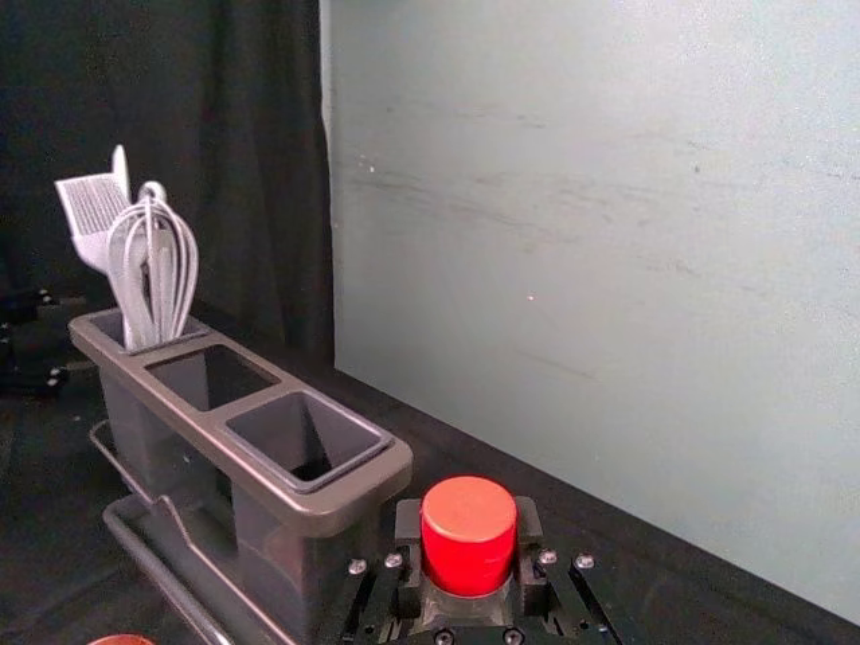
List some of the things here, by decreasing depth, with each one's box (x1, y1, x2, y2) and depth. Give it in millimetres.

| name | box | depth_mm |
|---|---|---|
| white whisk | [106, 181, 199, 351] | 298 |
| gray utensil holder | [70, 310, 413, 645] | 281 |
| red round object | [421, 476, 516, 597] | 118 |

